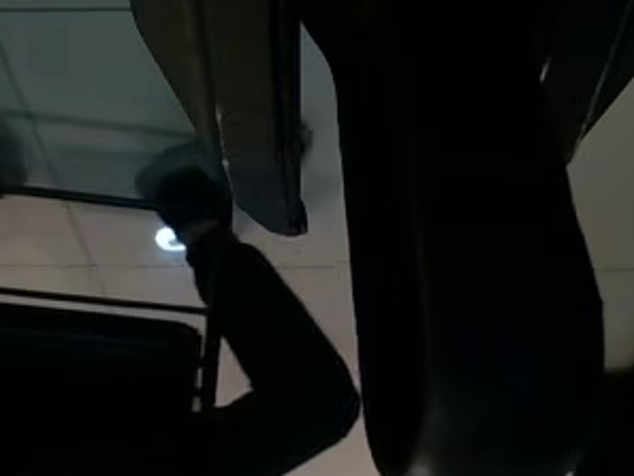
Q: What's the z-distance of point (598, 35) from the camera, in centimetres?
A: 7.5
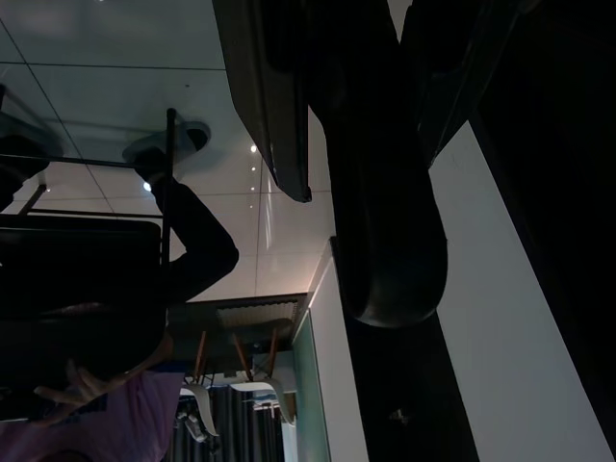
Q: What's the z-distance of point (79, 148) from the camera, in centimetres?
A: 90.7
